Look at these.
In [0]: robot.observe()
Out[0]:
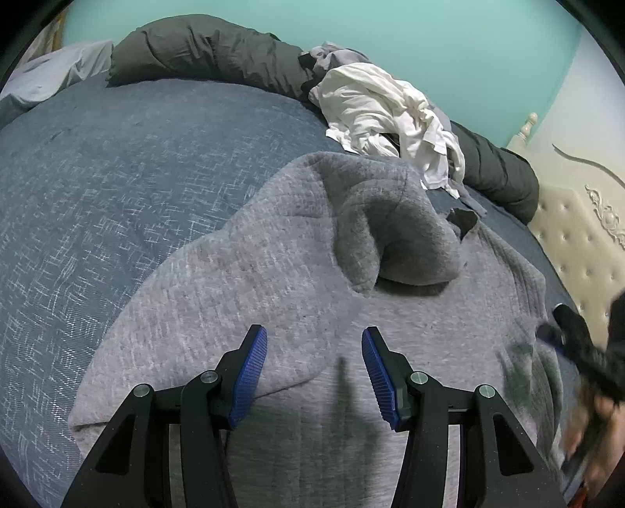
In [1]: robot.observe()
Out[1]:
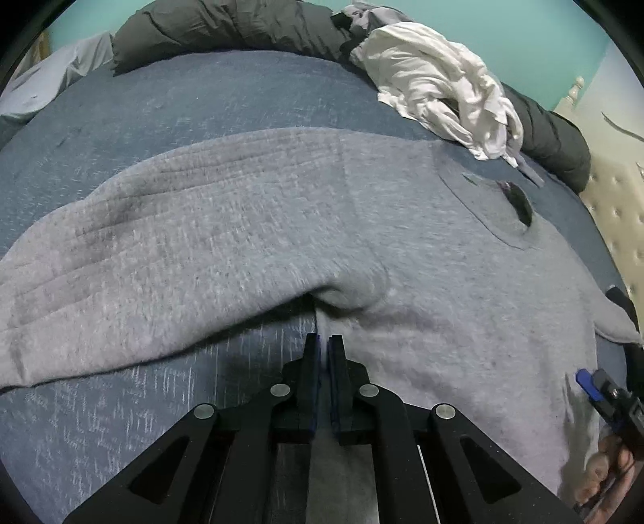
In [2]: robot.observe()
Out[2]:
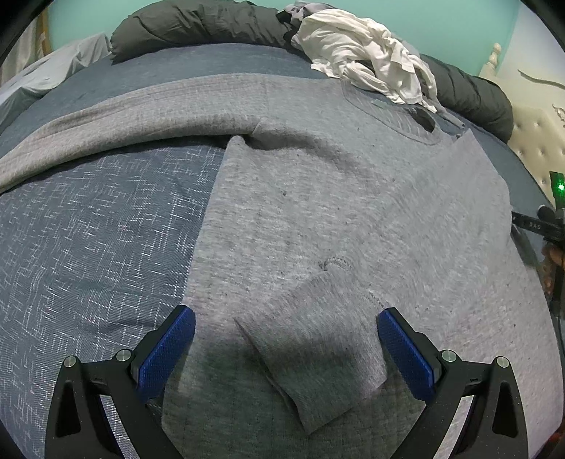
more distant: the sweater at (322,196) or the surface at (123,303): The sweater at (322,196)
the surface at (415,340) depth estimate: 0.071 m
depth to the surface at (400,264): 0.141 m
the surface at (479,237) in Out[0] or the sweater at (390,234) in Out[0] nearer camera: The sweater at (390,234) in Out[0]
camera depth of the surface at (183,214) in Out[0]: 0.190 m
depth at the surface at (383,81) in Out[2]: 0.421 m
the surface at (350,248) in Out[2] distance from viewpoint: 0.143 m
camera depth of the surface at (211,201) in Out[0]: 0.214 m
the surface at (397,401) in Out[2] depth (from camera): 0.082 m
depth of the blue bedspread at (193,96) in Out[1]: 0.251 m
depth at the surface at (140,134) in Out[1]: 0.193 m
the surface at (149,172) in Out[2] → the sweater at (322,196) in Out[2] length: 0.137 m
